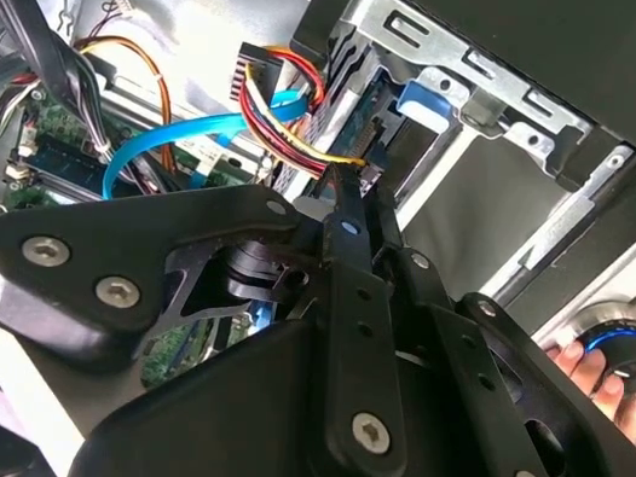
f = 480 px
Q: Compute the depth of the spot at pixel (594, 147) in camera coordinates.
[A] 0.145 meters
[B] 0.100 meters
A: [A] 0.145 meters
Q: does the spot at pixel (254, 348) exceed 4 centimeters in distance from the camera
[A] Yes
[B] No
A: [A] Yes
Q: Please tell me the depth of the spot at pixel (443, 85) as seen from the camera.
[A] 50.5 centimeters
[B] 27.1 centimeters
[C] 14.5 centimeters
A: [C] 14.5 centimeters
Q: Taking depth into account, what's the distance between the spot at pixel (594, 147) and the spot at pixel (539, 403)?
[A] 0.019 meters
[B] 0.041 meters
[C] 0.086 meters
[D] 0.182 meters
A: [C] 0.086 meters
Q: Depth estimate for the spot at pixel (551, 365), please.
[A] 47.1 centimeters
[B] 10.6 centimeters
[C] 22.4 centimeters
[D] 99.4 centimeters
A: [B] 10.6 centimeters
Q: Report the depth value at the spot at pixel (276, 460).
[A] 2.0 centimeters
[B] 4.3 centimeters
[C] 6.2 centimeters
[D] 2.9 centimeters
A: [C] 6.2 centimeters
